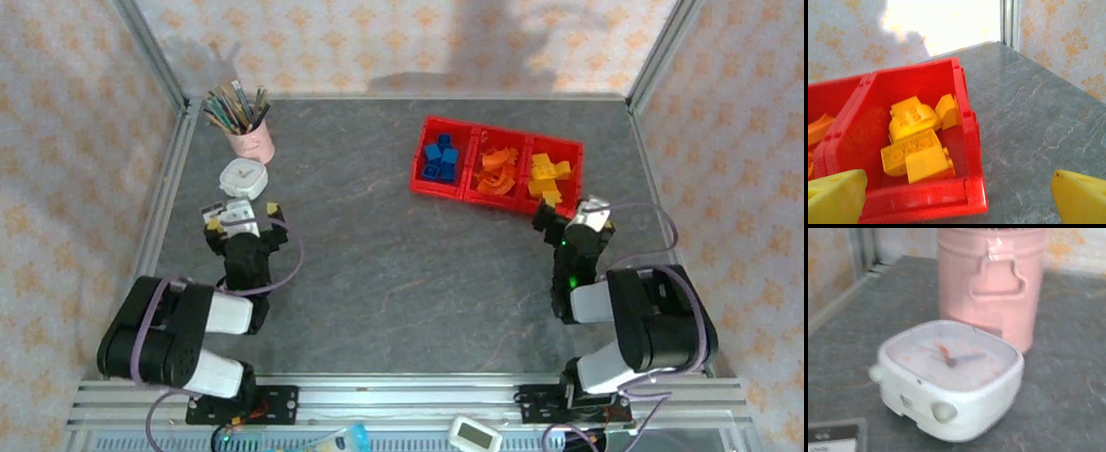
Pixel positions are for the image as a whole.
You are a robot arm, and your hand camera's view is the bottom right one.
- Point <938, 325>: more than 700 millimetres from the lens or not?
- no
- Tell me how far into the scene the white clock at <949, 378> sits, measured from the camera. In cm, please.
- 22.1 centimetres
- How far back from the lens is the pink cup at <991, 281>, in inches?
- 10.4 inches
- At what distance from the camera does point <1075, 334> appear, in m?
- 0.342 metres
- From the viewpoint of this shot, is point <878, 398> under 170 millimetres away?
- no
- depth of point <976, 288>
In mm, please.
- 269 millimetres
